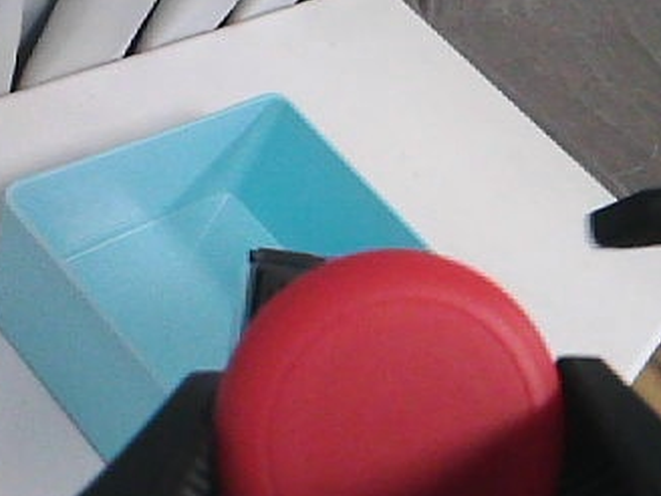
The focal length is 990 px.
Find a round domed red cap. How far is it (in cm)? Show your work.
Pixel: (391, 410)
Edge pixels: (218, 433), (563, 433)
Size in the image = 563 - 218 = 345 px
Physical size ≈ 3.7 cm
Distance from the camera = focal length · physical size / size in the image = 990 · 3.7 / 345 = 10.6 cm
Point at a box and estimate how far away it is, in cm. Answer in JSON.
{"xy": [119, 271], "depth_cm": 66.0}
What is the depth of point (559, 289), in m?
0.899
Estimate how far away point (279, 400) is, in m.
0.101
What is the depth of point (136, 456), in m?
0.097
